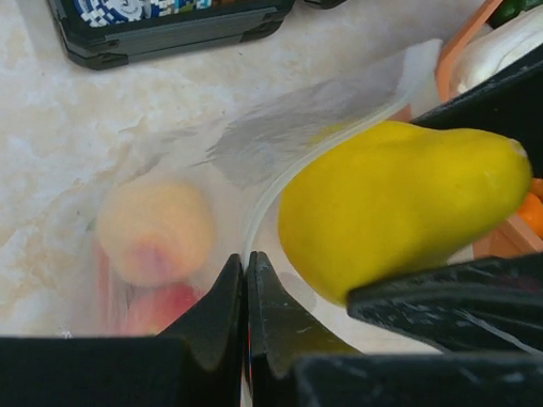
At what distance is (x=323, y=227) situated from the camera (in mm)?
152

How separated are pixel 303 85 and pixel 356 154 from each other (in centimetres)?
33.3

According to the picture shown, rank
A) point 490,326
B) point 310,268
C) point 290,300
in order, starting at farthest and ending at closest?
point 310,268 → point 490,326 → point 290,300

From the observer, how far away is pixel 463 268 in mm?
126

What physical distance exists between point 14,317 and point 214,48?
0.293m

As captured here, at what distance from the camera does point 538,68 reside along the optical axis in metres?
0.154

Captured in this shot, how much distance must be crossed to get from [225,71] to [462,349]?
0.360m

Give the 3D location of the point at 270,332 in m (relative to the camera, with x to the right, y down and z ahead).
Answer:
(0.000, 0.024, 0.086)

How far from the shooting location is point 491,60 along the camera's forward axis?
0.322 metres

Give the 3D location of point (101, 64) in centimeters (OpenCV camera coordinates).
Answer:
(-14.4, -11.7, 38.0)

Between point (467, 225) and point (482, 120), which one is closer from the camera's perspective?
point (467, 225)

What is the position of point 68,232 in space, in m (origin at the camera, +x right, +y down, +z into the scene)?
(-0.160, 0.023, 0.355)

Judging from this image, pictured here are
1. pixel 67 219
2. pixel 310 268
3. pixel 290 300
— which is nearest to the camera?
pixel 290 300

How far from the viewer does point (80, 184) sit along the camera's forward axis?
0.368 m

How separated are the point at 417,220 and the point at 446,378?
109 mm

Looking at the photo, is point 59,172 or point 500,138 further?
point 59,172

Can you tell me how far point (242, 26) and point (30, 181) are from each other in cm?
22.8

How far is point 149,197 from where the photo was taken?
0.376 m

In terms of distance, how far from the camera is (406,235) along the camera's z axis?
140 mm

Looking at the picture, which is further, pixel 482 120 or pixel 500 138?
pixel 482 120

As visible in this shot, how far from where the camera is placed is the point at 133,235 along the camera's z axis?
364 mm

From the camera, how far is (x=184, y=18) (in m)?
0.380
